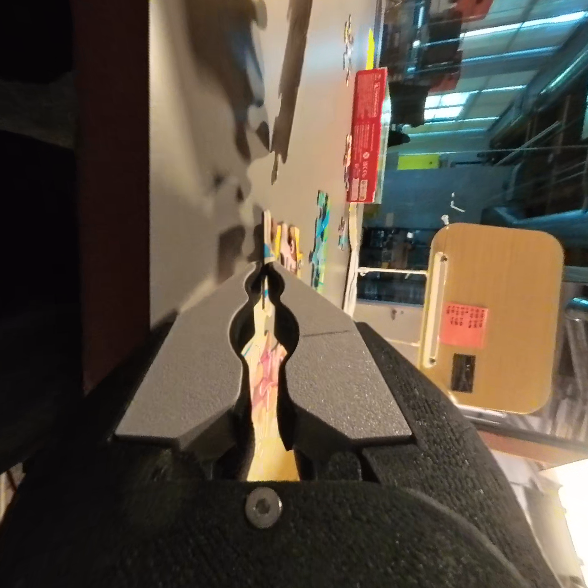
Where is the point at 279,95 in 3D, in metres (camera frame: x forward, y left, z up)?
(0.185, 0.010, 0.119)

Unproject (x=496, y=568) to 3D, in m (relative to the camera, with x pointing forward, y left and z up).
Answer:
(0.047, -0.028, -0.039)

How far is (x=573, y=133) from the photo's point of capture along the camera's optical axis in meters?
4.155

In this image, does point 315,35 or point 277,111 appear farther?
point 315,35

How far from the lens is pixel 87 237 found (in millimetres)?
98

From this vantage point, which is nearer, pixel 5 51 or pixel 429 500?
pixel 429 500

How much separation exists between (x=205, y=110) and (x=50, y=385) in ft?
0.463

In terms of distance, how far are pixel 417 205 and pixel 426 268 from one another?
3.596 feet

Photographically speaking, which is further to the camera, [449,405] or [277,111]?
[277,111]

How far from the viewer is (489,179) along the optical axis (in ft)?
16.417

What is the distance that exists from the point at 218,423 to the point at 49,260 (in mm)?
112

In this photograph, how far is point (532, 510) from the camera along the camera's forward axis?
32.78 inches

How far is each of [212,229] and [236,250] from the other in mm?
25

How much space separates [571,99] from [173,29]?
5873mm

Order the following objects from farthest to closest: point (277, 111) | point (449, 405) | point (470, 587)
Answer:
point (277, 111), point (449, 405), point (470, 587)

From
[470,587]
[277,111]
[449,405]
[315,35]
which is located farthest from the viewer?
[315,35]

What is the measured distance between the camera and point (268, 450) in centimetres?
23.9

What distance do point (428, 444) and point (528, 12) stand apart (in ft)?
19.175

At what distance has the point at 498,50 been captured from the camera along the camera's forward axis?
4422 mm

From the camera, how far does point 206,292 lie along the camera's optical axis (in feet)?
0.428

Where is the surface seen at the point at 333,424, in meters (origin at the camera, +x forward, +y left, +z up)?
(0.068, -0.008, -0.028)

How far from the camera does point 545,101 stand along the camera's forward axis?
4.621 meters

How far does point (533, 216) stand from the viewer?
15.742 feet
